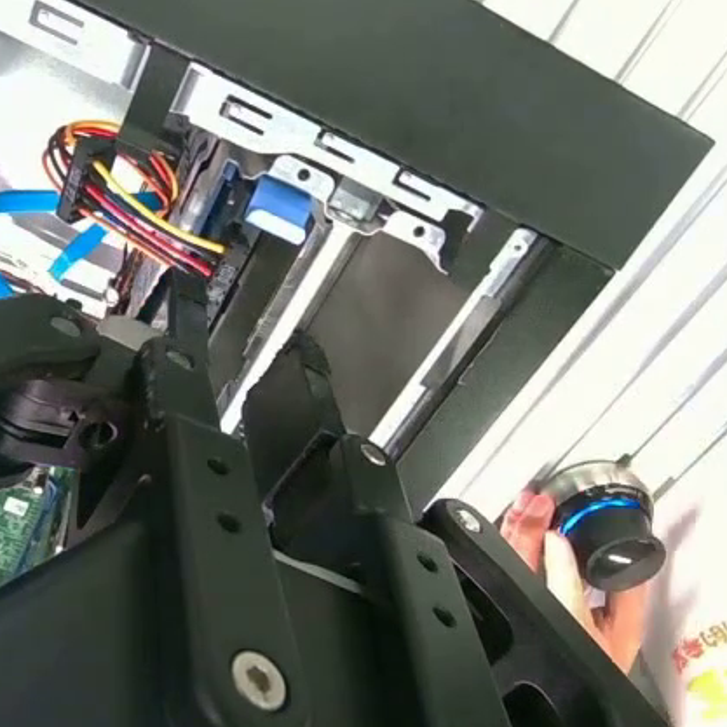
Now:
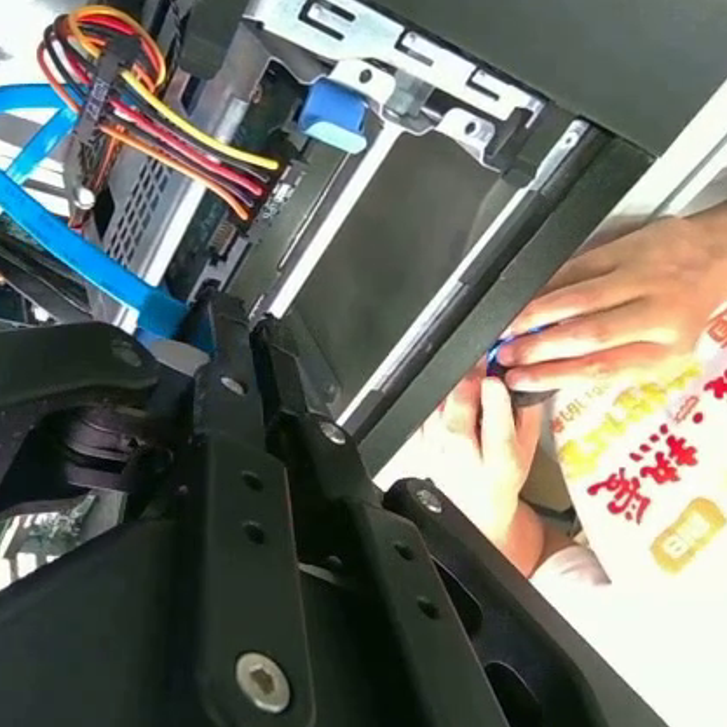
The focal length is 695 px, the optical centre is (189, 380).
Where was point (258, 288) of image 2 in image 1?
[225, 373]
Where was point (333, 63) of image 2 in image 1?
[270, 160]
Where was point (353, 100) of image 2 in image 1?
[297, 197]
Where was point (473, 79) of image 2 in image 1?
[399, 179]
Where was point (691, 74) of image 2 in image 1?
[633, 187]
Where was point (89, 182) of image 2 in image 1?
[118, 283]
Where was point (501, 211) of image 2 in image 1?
[456, 316]
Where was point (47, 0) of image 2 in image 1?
hidden
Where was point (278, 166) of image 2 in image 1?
[223, 250]
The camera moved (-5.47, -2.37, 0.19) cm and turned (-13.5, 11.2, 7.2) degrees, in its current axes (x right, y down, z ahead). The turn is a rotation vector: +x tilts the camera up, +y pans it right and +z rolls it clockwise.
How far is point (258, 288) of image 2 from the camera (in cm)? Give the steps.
Same point in image 1: (225, 373)
Lens distortion: small
With the camera's turn undone = (225, 373) rotated by (13.5, -11.2, -7.2) degrees = (75, 209)
Parallax in x = 75 - 258 = -183 px
Pixels from centre = 75 - 189 = -114 px
Depth = (focal length · move right - pixels from centre · move ahead) / parallax = (695 · (-5.47) - (-114) · 0.19) / (-183) = (-3801.65 - (-21.66)) / (-183) = -3779.99 / (-183) = 20.7 cm
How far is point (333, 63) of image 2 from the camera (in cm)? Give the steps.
Same point in image 1: (270, 160)
Lens distortion: small
With the camera's turn undone = (270, 160) rotated by (13.5, -11.2, -7.2) degrees = (92, -40)
Parallax in x = 92 - 333 = -241 px
Pixels from centre = 92 - 189 = -97 px
Depth = (focal length · move right - pixels from centre · move ahead) / parallax = (695 · (-5.47) - (-97) · 0.19) / (-241) = (-3801.65 - (-18.43)) / (-241) = -3783.22 / (-241) = 15.7 cm
